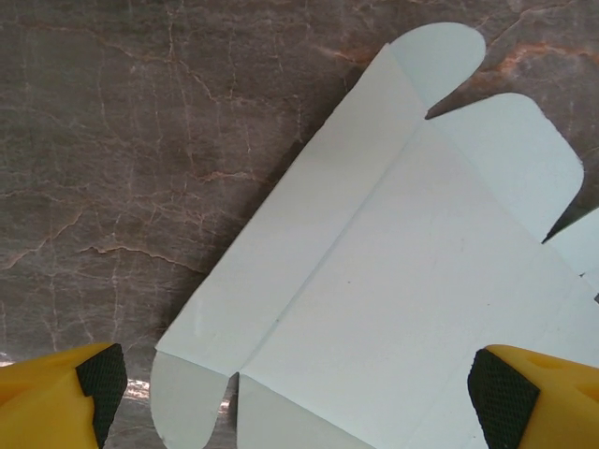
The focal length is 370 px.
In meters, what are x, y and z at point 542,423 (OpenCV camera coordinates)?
(0.047, 0.037, 0.069)

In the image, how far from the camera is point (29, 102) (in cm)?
12.3

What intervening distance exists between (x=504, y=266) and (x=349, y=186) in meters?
0.099

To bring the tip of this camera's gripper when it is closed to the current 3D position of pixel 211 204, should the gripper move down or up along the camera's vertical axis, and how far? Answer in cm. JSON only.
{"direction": "up", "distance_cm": 4.3}

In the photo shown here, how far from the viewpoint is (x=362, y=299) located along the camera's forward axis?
6.50 inches

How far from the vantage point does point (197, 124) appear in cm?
14.0

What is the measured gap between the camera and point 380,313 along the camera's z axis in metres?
0.169

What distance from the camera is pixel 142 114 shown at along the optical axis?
0.439 feet

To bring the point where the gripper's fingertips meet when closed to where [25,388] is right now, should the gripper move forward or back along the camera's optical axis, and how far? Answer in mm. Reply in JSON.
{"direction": "back", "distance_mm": 24}

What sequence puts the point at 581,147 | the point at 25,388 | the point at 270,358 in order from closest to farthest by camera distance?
the point at 25,388 < the point at 270,358 < the point at 581,147

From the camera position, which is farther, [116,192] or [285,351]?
[285,351]

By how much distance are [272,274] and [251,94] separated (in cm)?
7.2

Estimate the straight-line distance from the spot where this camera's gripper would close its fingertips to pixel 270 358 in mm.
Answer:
67

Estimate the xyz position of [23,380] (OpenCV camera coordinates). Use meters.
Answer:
(-0.053, 0.030, 0.071)

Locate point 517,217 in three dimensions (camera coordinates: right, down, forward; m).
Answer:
(0.112, -0.004, 0.185)

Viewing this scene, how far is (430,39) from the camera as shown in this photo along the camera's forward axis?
160 mm

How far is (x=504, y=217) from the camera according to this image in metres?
0.182

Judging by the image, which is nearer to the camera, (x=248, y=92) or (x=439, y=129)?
(x=248, y=92)

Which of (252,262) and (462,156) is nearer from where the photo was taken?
(252,262)

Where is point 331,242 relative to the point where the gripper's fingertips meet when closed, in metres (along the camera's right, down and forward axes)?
(0.014, -0.027, 0.062)

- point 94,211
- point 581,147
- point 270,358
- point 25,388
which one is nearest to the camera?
point 25,388

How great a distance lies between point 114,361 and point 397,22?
164 millimetres

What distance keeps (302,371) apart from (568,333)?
16.5cm

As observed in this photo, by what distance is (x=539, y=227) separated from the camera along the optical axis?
19.1cm

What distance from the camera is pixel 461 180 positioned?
171 millimetres

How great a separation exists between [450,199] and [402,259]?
3.6 centimetres

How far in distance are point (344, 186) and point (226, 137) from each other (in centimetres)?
5.1
